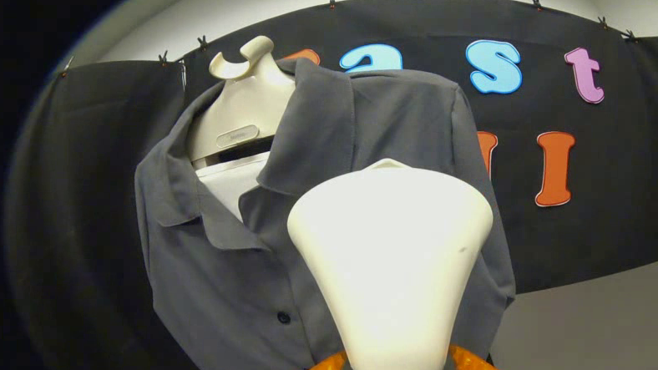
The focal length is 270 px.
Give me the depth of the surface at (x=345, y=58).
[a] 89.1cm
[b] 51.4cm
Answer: [a]
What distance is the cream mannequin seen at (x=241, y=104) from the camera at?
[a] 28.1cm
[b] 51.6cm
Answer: [a]
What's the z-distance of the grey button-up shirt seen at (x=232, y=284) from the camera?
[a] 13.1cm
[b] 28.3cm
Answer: [b]
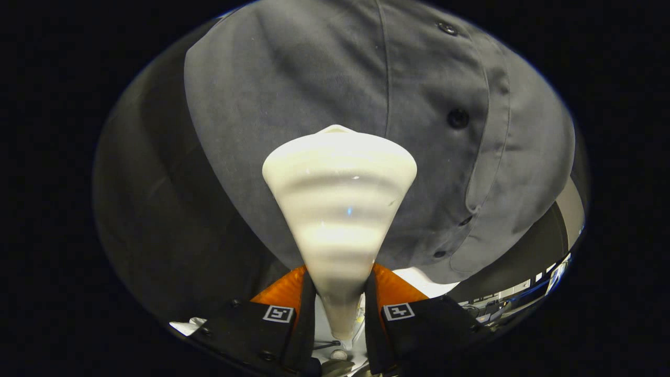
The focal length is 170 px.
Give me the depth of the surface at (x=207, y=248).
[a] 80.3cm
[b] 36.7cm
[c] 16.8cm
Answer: [c]
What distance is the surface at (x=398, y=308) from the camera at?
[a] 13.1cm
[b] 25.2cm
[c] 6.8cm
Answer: [c]
